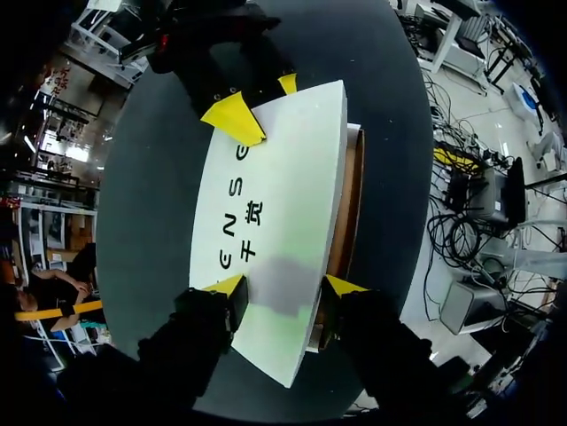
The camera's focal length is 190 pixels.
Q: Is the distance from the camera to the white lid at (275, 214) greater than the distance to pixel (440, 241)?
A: no
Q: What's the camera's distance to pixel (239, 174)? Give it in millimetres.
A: Estimated at 129 mm.
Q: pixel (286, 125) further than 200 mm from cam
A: no
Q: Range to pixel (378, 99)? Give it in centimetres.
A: Its depth is about 16.7 cm.
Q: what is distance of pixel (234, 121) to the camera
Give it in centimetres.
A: 9.7 cm, roughly.
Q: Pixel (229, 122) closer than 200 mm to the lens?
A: yes
